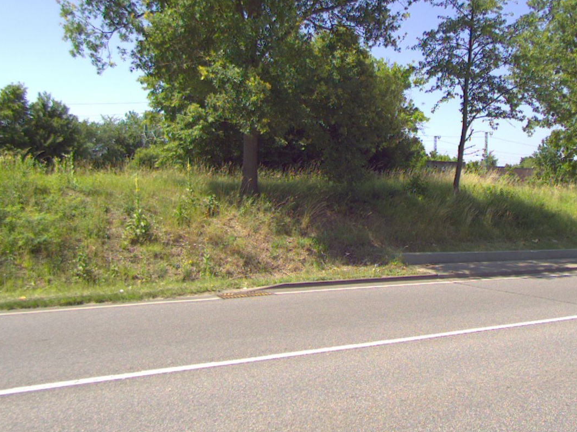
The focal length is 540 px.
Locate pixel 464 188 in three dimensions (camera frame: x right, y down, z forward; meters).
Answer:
(6.46, -0.96, 19.51)

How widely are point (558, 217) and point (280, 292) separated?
16.1 m

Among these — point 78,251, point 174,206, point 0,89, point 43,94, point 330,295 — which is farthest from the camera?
point 43,94

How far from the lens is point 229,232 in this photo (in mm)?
14328

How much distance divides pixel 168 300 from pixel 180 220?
5.62 metres

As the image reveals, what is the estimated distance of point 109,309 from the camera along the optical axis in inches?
320

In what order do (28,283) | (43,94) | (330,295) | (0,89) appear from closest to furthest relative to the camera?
(330,295) < (28,283) < (0,89) < (43,94)

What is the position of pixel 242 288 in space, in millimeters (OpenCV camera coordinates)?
(-869, 1316, 10190)

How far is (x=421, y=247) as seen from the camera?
16.0 m

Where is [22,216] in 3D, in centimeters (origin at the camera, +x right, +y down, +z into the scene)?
(-563, 0, 1163)

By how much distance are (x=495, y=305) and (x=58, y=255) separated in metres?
9.04

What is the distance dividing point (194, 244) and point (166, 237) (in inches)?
28.0

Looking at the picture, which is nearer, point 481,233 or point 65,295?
point 65,295

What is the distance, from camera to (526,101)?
18856 millimetres

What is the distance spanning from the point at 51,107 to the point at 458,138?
1734 inches

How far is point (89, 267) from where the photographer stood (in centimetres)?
1183

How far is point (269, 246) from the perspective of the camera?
14656 millimetres

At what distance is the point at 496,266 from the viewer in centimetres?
1376

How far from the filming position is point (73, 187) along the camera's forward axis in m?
14.8

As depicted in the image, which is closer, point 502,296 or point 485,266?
point 502,296

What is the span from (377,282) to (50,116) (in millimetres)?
48540

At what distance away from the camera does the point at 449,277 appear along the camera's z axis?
12.4m

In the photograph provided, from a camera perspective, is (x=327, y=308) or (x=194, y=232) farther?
(x=194, y=232)
